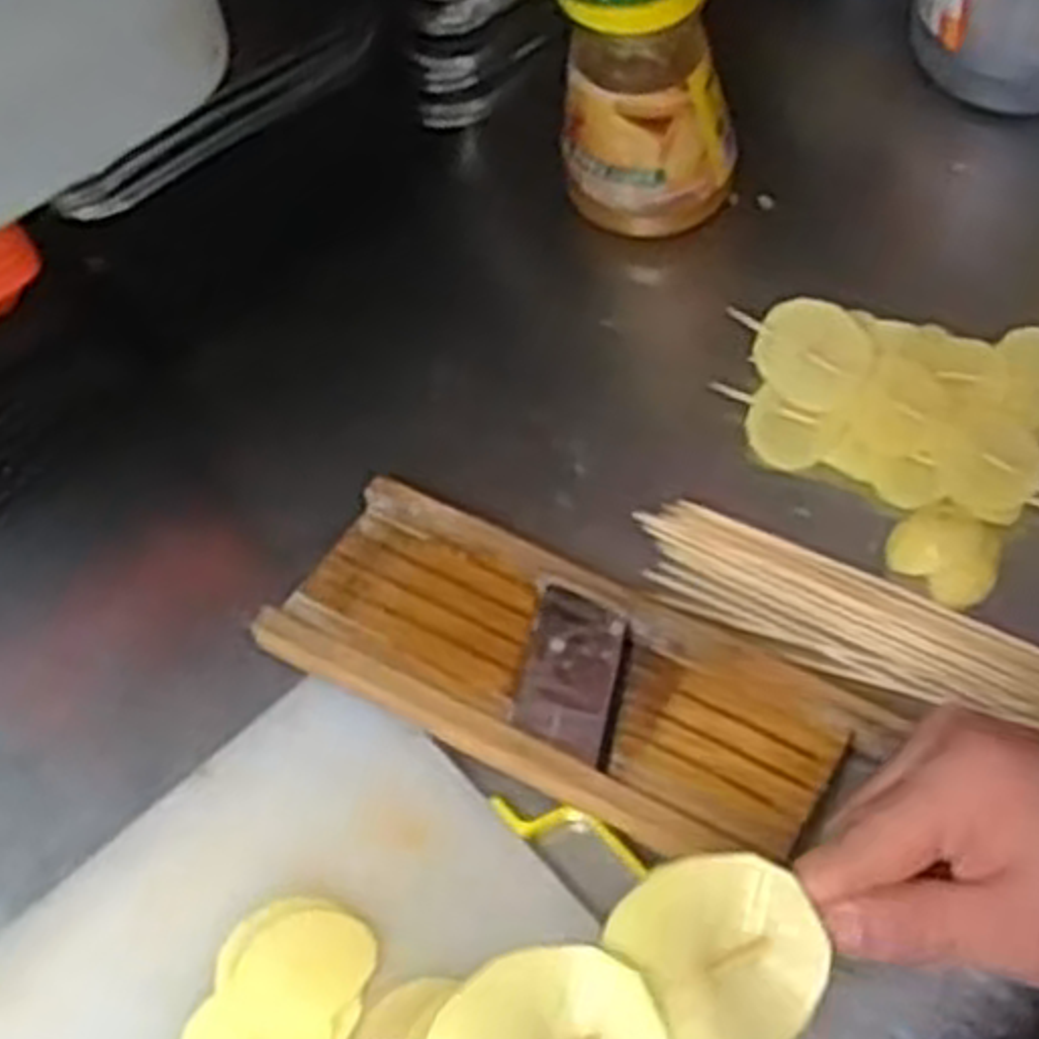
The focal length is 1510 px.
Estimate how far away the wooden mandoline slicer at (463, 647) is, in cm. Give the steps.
Endpoints: (316, 567), (827, 810)
Real size ≈ 25.5 cm
Apparent size = √((827 - 316)² + (810 - 567)²) = 566 px
Depth = focal length × real size / apparent size = 1510 × 25.5 / 566 = 68.0 cm
